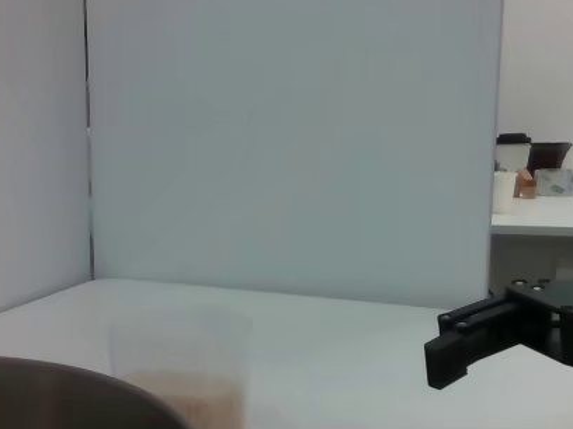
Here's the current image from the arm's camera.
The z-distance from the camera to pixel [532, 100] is 2.053 meters.
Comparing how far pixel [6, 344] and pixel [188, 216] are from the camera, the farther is pixel [188, 216].
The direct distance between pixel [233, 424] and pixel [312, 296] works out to 0.408 meters.
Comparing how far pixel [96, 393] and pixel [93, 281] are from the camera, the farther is pixel [93, 281].
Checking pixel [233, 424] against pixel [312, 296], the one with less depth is pixel [233, 424].
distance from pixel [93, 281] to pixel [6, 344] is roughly 0.228 meters
